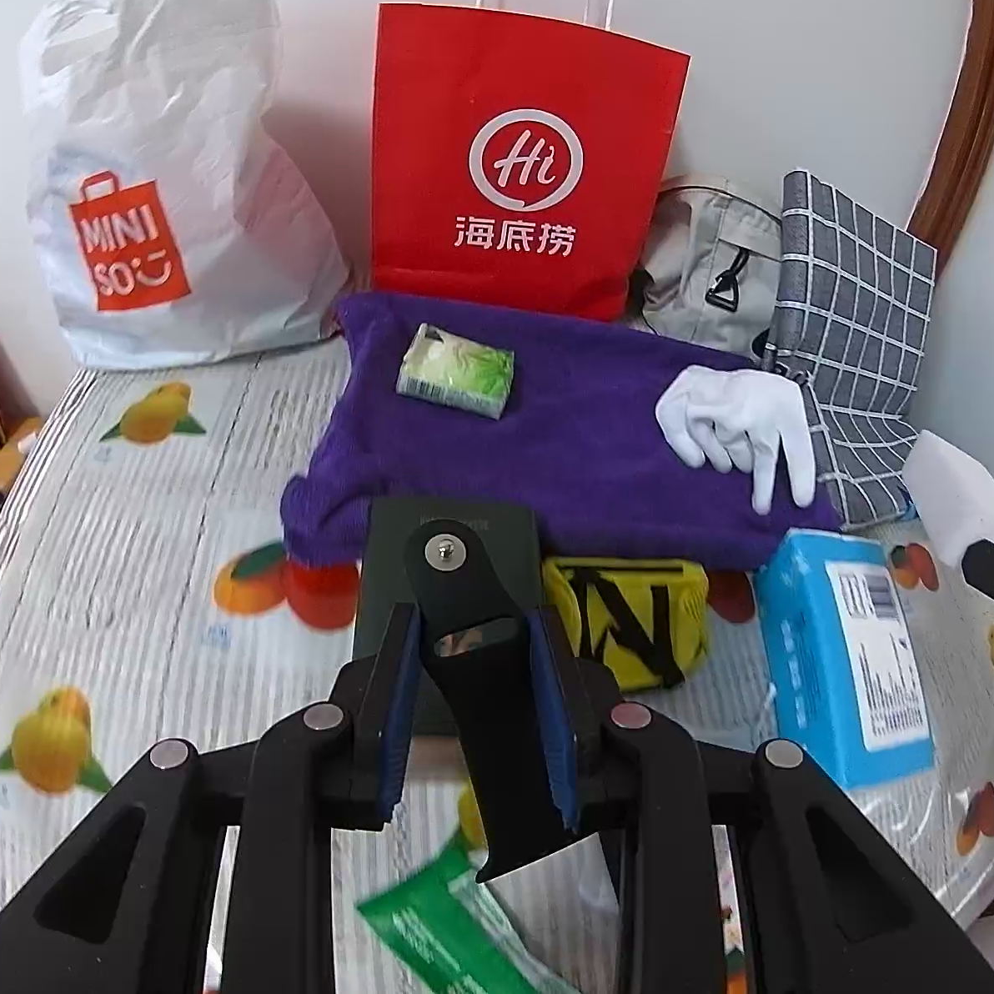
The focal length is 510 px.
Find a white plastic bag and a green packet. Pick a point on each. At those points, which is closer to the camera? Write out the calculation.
White plastic bag: at (183, 238), depth ≈ 25.4 cm
Green packet: at (451, 370), depth ≈ 34.2 cm
Comparison: 25.4 < 34.2
Closer to the camera: white plastic bag
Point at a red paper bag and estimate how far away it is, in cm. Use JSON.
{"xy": [521, 138], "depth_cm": 30.6}
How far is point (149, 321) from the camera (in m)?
0.298
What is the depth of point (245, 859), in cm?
4.7
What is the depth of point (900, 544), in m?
0.341
